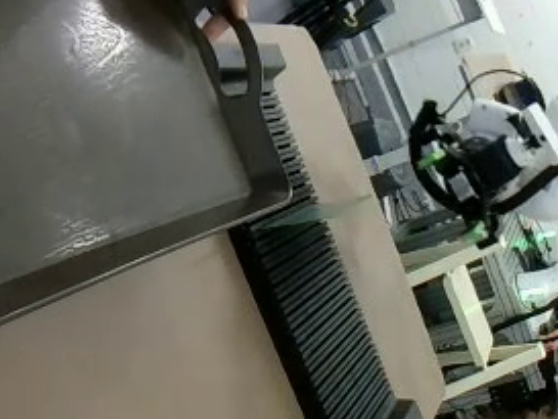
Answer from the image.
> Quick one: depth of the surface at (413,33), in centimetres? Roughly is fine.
Depth: 385 centimetres.
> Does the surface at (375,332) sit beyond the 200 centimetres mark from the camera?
no
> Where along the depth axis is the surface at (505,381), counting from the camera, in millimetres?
Approximately 2749 millimetres.
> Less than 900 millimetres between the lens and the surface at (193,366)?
yes
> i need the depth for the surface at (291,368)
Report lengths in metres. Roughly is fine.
It's about 0.71 metres away.
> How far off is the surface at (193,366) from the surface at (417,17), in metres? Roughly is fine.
Roughly 3.51 metres in a straight line.
